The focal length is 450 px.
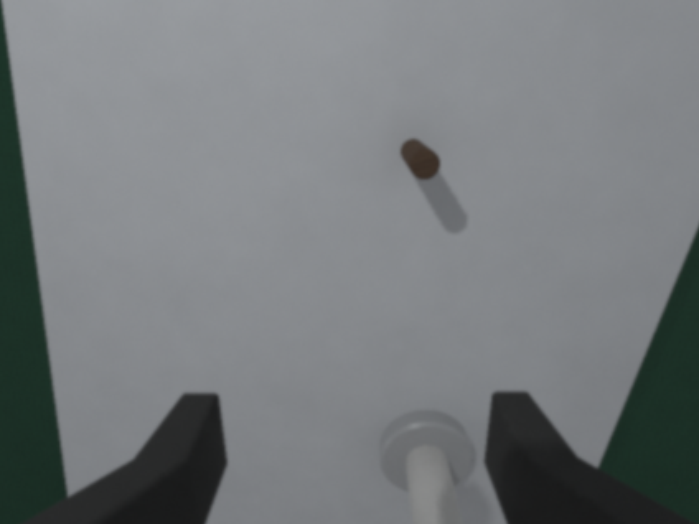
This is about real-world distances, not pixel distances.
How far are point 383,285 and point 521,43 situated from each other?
0.211m

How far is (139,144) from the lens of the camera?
1.151 feet

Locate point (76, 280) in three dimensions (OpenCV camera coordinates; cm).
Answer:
(-23.8, 1.7, 39.3)

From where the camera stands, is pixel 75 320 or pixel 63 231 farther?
pixel 75 320

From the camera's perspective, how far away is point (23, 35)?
327 mm

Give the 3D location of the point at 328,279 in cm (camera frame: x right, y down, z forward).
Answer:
(-1.8, 1.5, 38.5)

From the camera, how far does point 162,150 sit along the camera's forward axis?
1.155 feet

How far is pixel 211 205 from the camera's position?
0.366 metres

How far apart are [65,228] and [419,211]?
0.968 ft

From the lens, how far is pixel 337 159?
0.350 meters

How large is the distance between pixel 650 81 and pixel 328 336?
0.321 metres

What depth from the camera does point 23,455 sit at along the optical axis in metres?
1.299

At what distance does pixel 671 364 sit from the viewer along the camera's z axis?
1135mm

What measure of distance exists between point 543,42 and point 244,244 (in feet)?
0.897

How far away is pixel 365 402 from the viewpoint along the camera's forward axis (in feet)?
1.406
